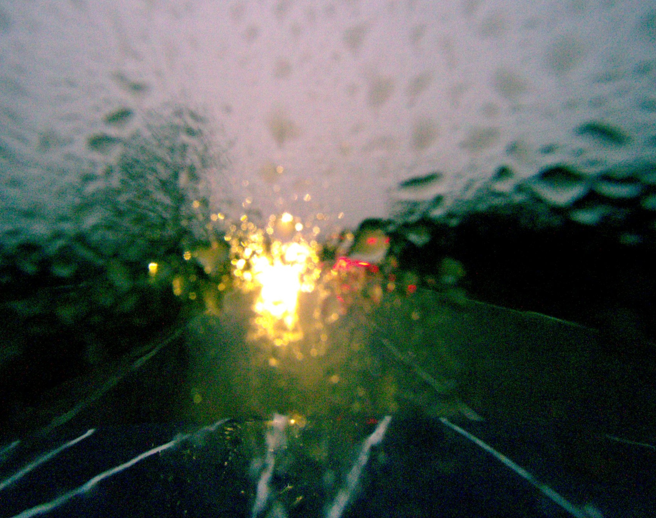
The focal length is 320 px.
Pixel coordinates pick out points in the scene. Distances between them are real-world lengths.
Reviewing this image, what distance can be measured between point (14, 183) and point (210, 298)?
6.99m

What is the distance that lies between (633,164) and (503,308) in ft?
21.5

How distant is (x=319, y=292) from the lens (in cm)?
1401

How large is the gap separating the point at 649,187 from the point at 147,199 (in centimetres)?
1921

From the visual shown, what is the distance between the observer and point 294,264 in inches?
1021

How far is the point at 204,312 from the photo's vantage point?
30.8 ft

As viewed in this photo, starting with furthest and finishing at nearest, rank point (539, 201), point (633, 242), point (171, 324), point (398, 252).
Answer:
point (398, 252)
point (539, 201)
point (633, 242)
point (171, 324)

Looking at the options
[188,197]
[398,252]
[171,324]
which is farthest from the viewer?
[398,252]

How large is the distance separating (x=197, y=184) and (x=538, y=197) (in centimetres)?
1672

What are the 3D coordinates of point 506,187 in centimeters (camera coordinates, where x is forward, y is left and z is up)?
(1750, -874, 362)

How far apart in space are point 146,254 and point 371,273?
12325mm

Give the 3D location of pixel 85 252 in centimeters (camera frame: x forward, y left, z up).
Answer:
(918, 783, 20)

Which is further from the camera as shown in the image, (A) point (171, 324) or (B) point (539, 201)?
(B) point (539, 201)

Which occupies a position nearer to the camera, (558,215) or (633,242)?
(633,242)

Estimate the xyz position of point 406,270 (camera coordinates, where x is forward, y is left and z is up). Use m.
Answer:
(24.23, -5.44, -0.84)

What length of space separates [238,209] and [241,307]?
6252cm

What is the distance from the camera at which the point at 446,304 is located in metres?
10.4

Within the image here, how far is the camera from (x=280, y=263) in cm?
2452

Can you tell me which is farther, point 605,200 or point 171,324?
point 605,200

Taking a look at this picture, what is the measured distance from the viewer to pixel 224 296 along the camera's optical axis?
42.9 ft

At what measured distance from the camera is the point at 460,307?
9907mm

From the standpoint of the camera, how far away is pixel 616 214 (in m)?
11.6

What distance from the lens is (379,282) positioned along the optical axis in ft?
58.9
